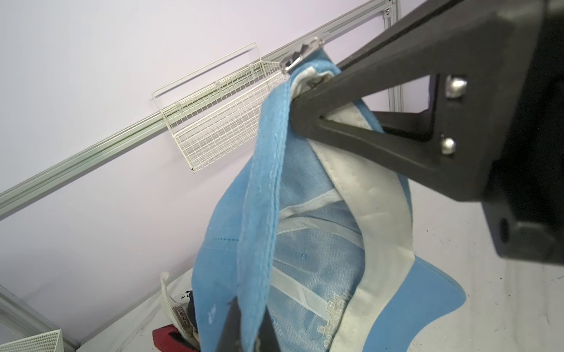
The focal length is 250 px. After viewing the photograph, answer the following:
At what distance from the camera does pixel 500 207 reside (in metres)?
0.090

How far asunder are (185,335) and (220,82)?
1.565 feet

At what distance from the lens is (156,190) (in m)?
0.577

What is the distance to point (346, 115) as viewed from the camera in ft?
0.391

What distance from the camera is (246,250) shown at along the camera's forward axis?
0.081 m

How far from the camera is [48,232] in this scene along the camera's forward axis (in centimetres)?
48.4

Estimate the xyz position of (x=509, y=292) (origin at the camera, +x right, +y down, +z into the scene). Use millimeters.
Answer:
(376, 182, 470)

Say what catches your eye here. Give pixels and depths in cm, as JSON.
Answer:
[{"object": "silver metal buckle", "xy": [300, 55], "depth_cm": 10.4}]

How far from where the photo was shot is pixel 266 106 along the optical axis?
3.87 inches

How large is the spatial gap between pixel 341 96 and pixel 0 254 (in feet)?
2.402

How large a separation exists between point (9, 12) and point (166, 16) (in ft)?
0.810

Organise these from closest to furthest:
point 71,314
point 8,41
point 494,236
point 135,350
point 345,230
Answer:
point 494,236 < point 345,230 < point 8,41 < point 135,350 < point 71,314

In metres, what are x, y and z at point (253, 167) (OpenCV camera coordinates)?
(-0.011, -0.003, 0.091)

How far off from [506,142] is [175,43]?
0.551 m

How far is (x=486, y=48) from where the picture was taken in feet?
0.238

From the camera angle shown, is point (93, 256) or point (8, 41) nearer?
point (8, 41)

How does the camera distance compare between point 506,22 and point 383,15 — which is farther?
point 383,15

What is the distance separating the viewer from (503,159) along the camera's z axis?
0.090m
